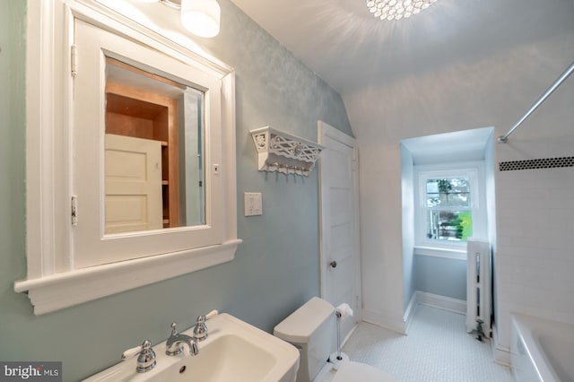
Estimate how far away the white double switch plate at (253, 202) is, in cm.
128.3
